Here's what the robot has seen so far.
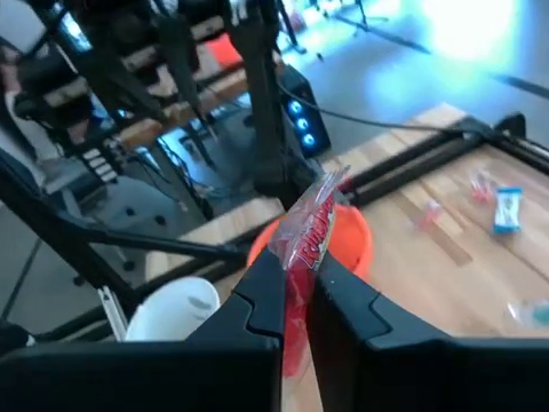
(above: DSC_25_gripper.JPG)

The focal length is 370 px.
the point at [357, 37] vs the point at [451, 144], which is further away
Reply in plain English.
Probably the point at [357, 37].
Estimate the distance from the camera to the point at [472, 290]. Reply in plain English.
0.50m, roughly.
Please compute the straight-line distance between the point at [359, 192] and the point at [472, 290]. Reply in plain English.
Just about 0.27m.
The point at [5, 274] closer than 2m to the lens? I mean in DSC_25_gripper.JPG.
Nope.
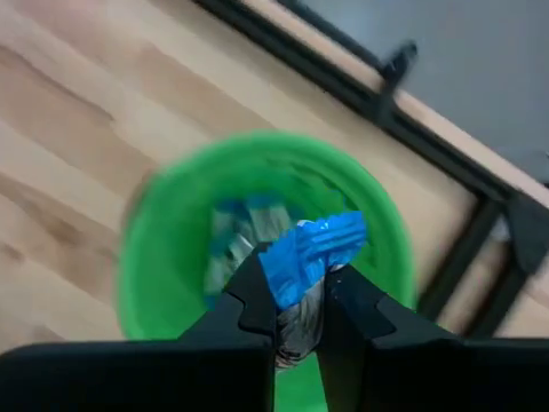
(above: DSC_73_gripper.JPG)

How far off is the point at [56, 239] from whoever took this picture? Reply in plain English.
It's 0.33m away.
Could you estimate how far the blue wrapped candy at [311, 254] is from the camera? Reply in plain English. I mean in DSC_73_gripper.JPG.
Approximately 0.09m.
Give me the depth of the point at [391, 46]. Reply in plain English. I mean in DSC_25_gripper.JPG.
The point at [391, 46] sits about 3.31m away.
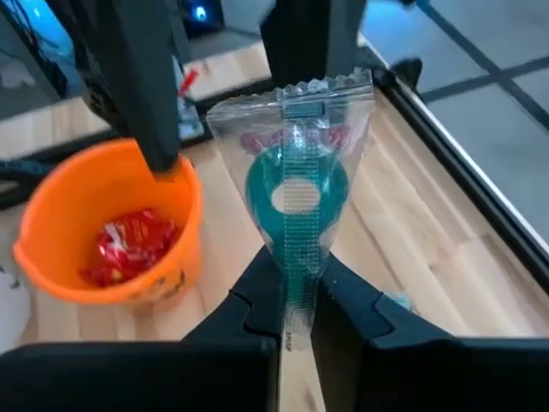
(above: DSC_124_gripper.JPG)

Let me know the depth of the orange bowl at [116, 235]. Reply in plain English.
Close to 0.39m.
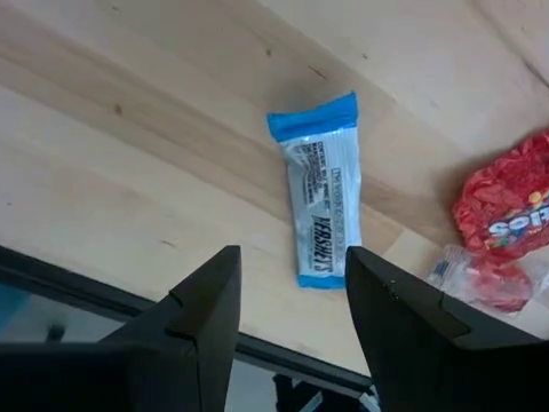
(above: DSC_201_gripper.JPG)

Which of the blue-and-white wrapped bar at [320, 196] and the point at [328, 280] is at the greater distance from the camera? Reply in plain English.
I'd go with the point at [328, 280].
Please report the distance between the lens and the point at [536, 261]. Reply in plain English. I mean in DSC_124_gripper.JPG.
Around 0.40m.
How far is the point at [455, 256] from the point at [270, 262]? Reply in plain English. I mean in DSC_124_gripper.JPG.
approx 0.40m
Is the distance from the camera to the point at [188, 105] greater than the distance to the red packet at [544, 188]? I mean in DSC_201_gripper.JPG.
Nope.
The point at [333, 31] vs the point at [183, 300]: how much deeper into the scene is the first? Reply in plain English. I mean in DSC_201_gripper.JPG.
0.06m, approximately.
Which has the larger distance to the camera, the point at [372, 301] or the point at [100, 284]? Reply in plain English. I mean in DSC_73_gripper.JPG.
The point at [100, 284] lies farther out.
